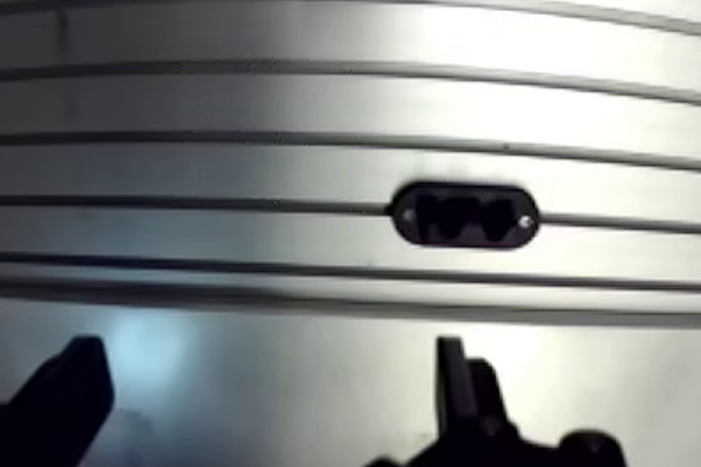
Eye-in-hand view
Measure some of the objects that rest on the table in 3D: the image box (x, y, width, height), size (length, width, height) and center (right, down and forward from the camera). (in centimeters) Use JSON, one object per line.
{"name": "black oval plastic part", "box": [388, 182, 152, 67], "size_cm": [10.2, 4.0, 3.1], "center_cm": [8.0, -1.0, 45.8]}

